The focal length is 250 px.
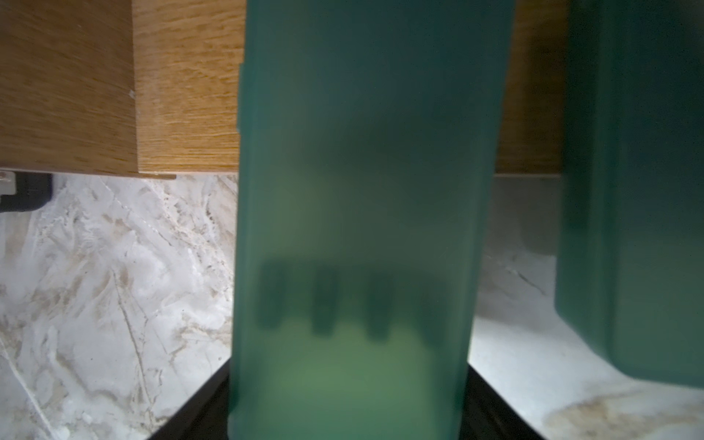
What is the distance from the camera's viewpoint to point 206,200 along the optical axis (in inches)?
5.89

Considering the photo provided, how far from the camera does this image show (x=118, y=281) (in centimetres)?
17.5

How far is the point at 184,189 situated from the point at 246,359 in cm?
12.4

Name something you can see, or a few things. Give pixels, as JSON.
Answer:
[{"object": "dark green pencil case", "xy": [354, 190]}]

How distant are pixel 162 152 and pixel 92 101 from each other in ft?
0.103

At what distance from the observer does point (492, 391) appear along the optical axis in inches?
2.80

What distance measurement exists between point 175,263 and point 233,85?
4.43 inches

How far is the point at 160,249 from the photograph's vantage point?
0.533ft

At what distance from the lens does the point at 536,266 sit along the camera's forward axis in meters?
0.105

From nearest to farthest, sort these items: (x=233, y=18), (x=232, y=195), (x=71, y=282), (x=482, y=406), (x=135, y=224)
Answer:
(x=482, y=406), (x=233, y=18), (x=232, y=195), (x=135, y=224), (x=71, y=282)

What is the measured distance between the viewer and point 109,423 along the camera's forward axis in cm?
18.9

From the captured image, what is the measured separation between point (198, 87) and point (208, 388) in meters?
0.119

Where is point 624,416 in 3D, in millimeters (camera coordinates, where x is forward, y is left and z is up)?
(100, -112, -75)

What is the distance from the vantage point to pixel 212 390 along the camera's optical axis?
0.235ft

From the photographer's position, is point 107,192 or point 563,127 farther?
point 107,192

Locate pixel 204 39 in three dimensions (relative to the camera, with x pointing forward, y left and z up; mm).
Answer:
(116, 67, 79)

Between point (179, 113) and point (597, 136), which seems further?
point (179, 113)

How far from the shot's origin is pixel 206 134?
4.70 inches
